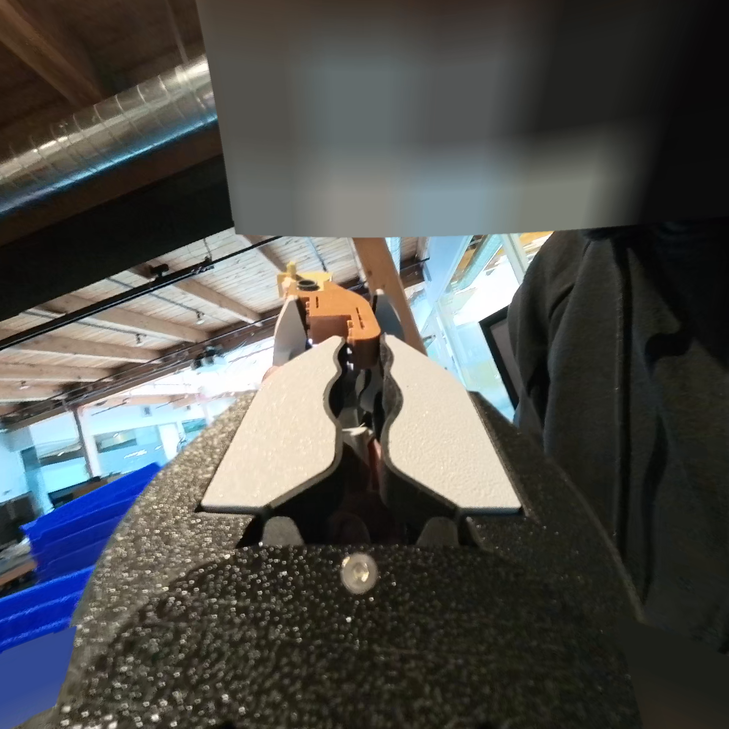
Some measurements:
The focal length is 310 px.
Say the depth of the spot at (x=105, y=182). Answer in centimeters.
200.6 cm
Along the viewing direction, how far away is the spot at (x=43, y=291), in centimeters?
223.7 cm
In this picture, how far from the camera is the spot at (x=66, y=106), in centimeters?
199.0 cm
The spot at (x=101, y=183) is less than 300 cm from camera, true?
yes
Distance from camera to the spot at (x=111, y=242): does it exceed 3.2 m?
no
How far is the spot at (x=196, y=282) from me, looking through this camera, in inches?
178.8 in
